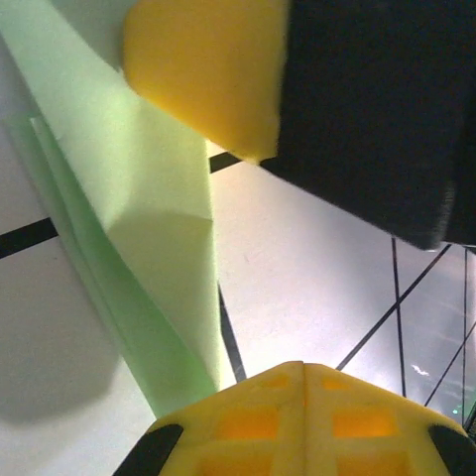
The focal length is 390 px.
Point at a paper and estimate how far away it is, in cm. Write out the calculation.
Location: (135, 164)
Edge pixels: (63, 214), (204, 143)
Apparent size = √((204 − 63)² + (214 − 143)²) = 158 px
Physical size ≈ 3.6 cm
Depth = focal length × physical size ÷ apparent size = 390 × 3.6 ÷ 158 = 8.9 cm
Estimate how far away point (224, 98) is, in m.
0.06
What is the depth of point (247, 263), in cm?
11.6
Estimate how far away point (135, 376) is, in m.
0.09
